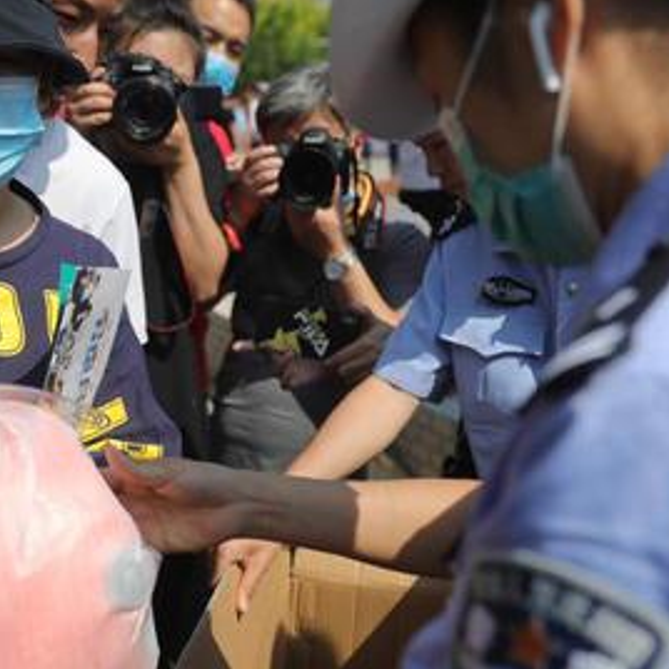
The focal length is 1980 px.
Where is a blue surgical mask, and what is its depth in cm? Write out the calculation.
Position in the image: (530, 193)
Edges: (473, 46), (565, 265)
Size in pixels = √((565 - 473)² + (265 - 46)²) = 238 px
True size ≈ 13.0 cm
Distance from the camera = focal length · true size / size in pixels = 1980 · 13.0 / 238 = 108.2 cm
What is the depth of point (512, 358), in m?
1.762
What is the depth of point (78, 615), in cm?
120.5
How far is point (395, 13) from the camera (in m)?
1.069
